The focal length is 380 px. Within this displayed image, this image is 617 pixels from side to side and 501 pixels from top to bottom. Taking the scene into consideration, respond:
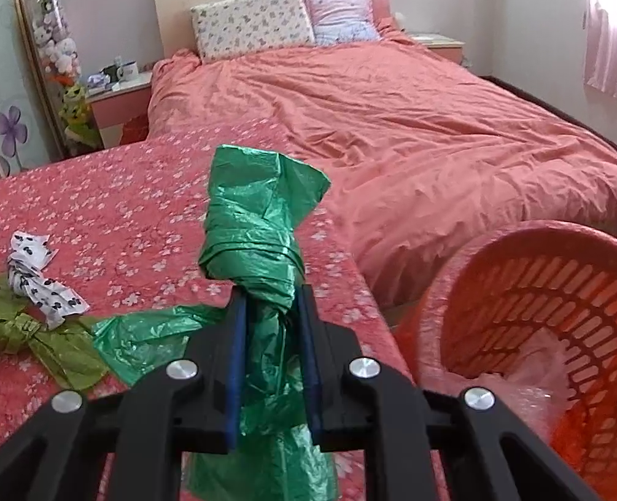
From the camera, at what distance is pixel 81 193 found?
0.38 metres

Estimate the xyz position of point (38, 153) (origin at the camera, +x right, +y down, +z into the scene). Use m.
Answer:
(-1.631, -0.550, 1.814)

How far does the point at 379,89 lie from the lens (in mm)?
1360

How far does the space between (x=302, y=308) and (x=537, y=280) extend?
333 mm

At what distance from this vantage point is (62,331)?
22.5cm

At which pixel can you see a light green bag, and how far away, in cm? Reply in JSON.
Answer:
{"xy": [23, 333], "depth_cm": 20.6}

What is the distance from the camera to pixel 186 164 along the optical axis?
0.42 metres

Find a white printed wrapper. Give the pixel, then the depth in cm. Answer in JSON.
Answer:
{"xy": [38, 278], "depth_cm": 25.3}

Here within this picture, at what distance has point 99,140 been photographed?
203.7 centimetres

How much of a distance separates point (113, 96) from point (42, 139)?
24.72 inches

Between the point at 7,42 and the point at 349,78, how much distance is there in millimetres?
1932

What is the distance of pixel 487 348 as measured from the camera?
0.40 metres

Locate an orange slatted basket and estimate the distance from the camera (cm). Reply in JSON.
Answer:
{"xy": [576, 345], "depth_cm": 34.1}

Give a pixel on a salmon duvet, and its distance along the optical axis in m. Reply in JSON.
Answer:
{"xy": [428, 137], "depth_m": 1.000}

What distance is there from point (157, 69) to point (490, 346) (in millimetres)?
2033

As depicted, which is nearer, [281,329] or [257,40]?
[281,329]

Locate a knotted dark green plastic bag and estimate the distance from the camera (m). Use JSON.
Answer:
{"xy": [256, 229], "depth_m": 0.127}

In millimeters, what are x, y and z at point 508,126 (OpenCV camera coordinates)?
(650, -372, 1041)

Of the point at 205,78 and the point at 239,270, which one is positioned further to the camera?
the point at 205,78

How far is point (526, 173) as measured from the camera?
785 mm

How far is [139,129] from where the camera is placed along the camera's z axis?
1767 millimetres

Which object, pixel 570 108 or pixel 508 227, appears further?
pixel 570 108
